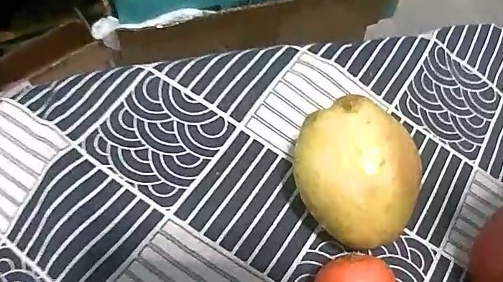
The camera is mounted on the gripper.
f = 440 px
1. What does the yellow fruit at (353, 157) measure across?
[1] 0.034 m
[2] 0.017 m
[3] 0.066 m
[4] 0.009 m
3
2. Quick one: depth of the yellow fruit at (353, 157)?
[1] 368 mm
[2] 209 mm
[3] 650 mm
2
